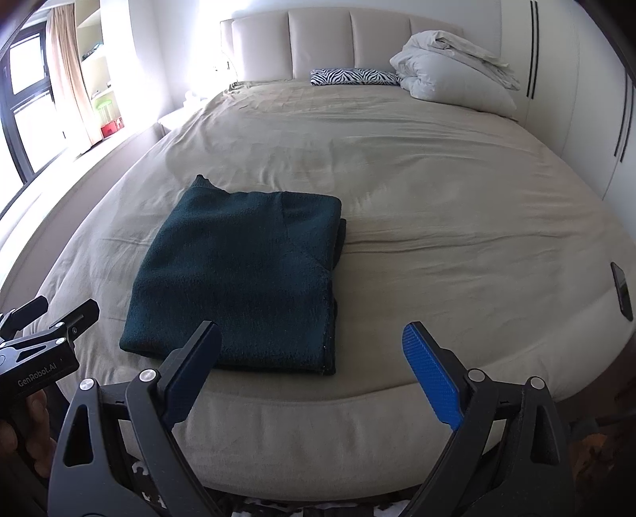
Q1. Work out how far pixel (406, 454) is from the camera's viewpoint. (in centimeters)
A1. About 19.4 centimeters.

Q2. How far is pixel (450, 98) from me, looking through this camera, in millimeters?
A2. About 931 millimeters.

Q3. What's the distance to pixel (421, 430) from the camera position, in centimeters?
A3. About 21.1 centimeters.

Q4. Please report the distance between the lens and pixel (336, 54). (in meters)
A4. About 1.383 meters.

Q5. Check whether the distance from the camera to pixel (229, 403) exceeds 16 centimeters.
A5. Yes.

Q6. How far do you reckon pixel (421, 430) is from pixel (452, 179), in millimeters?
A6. About 577 millimeters.

